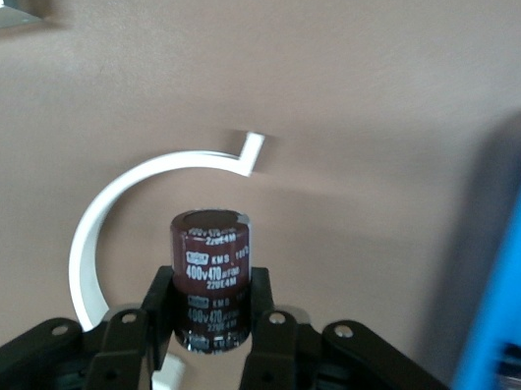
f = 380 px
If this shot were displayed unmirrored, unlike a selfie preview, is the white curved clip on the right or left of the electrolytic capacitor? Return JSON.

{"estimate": "left"}

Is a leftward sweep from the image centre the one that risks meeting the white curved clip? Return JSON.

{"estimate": "yes"}

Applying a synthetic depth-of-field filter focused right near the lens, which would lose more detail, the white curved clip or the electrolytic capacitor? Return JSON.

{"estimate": "the white curved clip"}

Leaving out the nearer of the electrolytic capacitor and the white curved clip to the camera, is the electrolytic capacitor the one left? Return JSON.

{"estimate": "no"}

